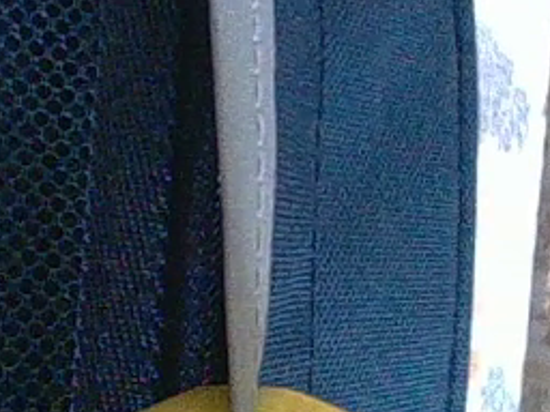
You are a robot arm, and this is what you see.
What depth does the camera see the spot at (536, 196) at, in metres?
~0.639 m
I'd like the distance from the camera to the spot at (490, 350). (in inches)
~23.5 in
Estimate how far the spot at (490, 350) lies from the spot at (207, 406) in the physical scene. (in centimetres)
~54.0 cm
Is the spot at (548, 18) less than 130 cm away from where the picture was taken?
yes
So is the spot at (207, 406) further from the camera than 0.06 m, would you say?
yes
